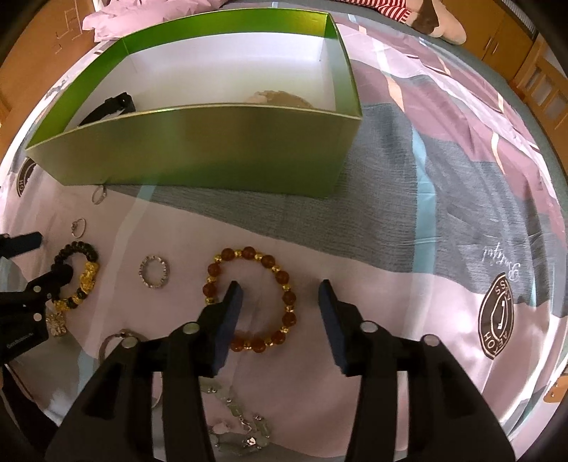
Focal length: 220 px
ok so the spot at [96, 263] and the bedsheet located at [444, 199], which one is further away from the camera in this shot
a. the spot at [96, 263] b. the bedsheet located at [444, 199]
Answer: b
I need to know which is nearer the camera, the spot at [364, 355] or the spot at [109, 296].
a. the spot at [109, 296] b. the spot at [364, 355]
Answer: b
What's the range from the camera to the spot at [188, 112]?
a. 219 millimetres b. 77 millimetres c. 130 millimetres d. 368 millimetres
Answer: b
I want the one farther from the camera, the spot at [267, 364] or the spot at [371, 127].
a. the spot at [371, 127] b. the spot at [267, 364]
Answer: a
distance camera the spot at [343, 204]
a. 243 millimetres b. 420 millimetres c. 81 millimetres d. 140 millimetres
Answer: d
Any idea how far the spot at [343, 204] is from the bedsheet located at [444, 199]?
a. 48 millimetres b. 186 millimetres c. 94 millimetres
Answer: c
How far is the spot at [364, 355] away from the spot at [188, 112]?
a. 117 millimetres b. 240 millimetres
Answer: a
